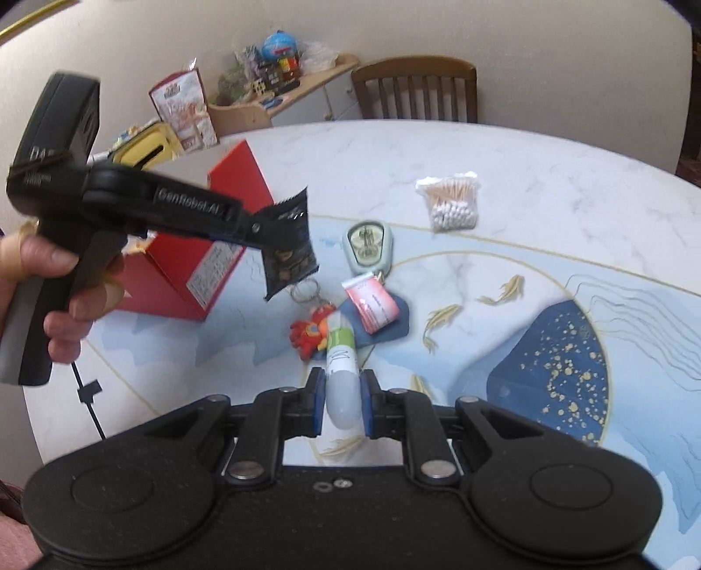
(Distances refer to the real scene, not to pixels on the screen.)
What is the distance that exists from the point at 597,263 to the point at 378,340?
0.233 m

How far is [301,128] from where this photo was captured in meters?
0.639

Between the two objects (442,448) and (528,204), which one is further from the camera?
(528,204)

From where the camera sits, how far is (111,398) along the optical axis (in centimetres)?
28.9

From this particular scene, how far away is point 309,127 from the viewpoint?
0.628 m

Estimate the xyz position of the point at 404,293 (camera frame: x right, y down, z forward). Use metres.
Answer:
(0.054, -0.005, 0.287)

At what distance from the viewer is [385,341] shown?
10.23 inches

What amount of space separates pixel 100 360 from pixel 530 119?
1.342 meters

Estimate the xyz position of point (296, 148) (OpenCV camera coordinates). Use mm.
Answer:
(-88, -282, 561)

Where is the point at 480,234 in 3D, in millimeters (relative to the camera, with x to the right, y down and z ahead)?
(141, -67, 310)

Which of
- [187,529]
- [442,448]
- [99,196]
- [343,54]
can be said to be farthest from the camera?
[343,54]

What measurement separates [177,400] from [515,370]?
0.292m

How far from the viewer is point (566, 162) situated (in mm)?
359

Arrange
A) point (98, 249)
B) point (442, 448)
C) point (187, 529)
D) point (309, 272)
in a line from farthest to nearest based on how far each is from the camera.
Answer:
point (309, 272)
point (98, 249)
point (442, 448)
point (187, 529)

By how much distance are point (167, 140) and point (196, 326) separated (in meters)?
0.581

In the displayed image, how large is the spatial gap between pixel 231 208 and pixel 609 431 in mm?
284

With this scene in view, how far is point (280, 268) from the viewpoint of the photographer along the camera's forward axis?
24.3 centimetres

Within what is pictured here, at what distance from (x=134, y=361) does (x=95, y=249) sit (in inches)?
8.83

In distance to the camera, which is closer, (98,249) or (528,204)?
(98,249)

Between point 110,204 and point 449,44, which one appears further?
point 449,44

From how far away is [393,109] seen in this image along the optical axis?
1074 mm

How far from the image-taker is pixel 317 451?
214mm

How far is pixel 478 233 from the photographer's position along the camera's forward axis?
1.024 ft
